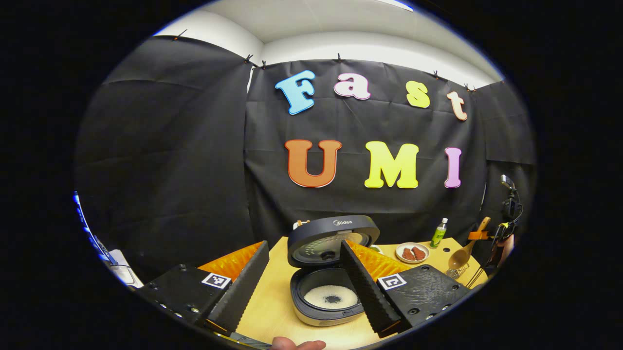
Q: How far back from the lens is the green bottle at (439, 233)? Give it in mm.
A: Roughly 545 millimetres.
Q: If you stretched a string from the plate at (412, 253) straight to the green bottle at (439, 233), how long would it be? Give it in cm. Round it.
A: Roughly 19 centimetres.
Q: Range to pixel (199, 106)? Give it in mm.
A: Roughly 541 millimetres.
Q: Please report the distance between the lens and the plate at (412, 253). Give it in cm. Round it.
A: Roughly 55 centimetres.
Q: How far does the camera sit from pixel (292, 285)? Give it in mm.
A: Roughly 325 millimetres.
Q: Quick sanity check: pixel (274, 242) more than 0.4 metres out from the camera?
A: Yes.
